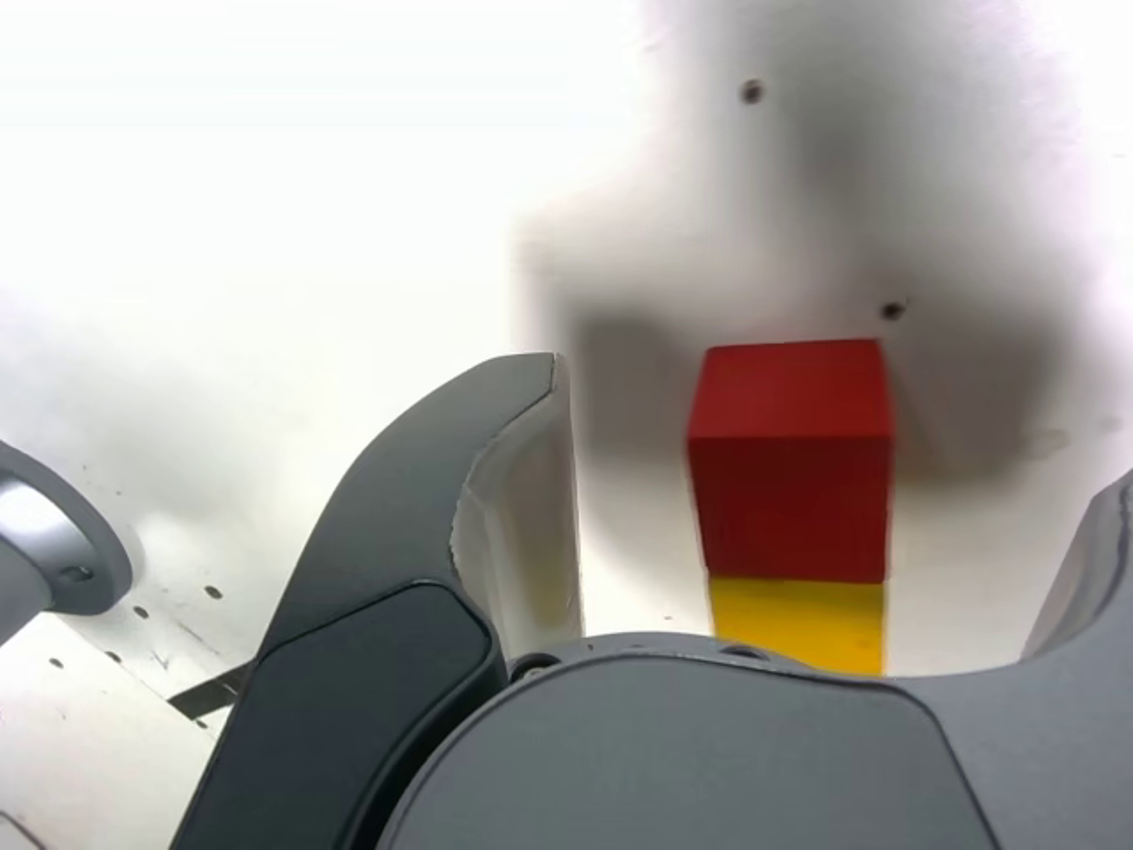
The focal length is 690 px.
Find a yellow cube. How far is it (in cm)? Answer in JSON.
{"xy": [797, 624], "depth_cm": 16.4}
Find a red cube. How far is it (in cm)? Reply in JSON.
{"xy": [792, 457], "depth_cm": 14.1}
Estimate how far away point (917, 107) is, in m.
0.13
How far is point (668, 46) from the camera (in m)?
0.14
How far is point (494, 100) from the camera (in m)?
0.16
